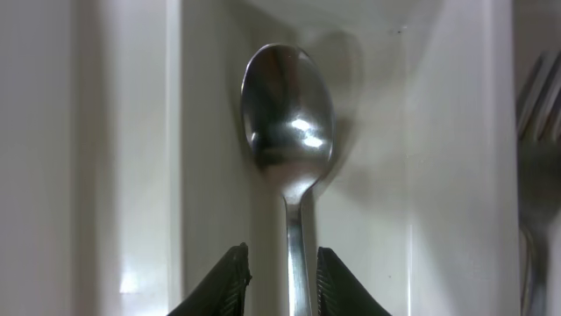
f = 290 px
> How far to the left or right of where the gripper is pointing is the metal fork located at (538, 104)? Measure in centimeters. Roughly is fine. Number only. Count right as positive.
11
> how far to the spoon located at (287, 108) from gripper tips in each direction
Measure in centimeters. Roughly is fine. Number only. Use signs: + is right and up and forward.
0, 4, 4
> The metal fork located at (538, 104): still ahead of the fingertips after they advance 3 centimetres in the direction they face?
Yes.
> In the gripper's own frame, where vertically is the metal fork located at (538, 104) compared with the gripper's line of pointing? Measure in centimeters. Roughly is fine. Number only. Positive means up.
4
